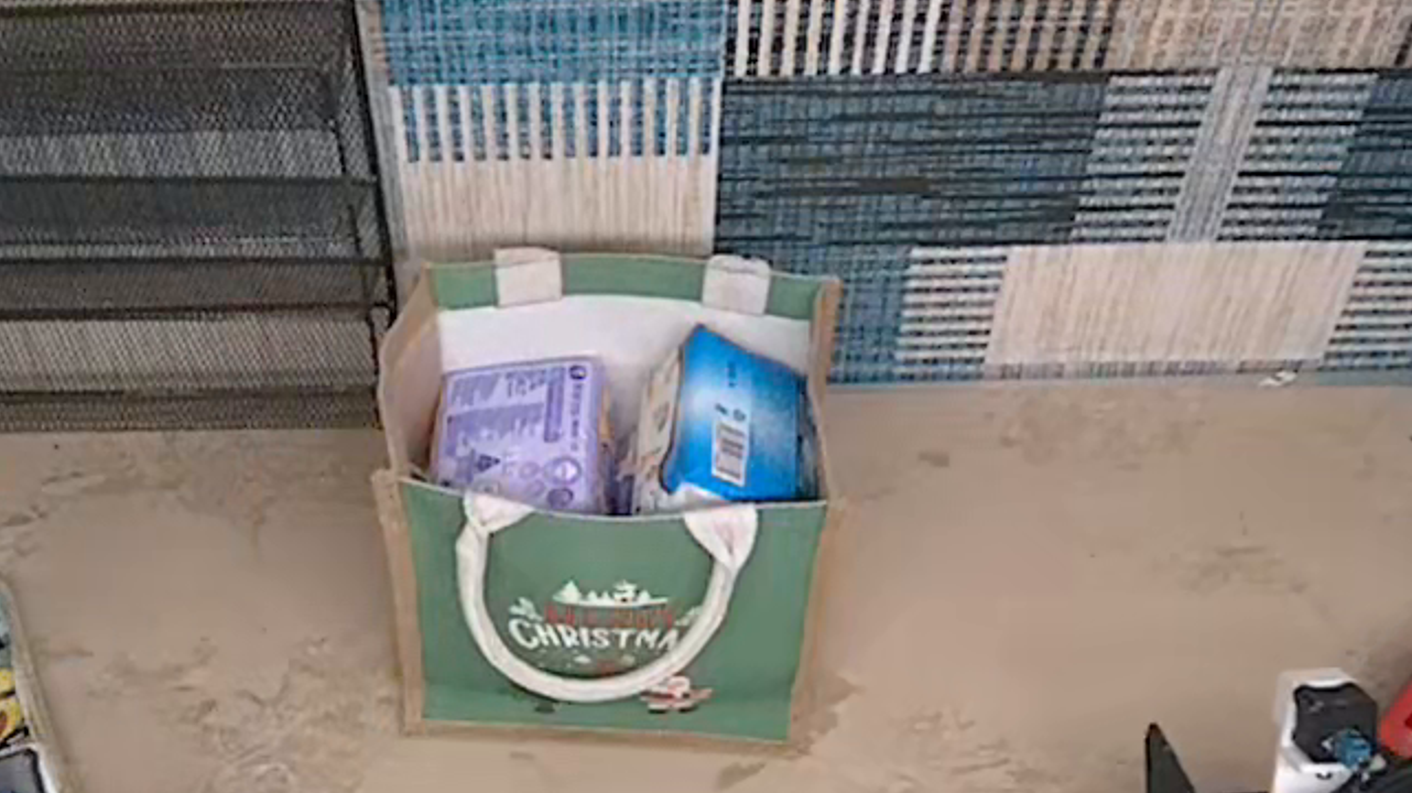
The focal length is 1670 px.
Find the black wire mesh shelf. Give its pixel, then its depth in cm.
(53, 175), 111.8 cm
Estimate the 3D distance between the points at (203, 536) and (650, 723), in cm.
35.1
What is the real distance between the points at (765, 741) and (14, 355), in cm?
61.5
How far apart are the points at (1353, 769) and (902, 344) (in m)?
0.57
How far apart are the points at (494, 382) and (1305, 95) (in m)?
0.56
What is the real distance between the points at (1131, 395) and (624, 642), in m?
0.50
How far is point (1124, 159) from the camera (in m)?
1.13
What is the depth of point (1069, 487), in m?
1.21
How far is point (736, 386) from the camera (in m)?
0.95
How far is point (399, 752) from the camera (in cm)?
103.4
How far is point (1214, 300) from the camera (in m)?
1.22
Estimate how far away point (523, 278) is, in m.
0.99
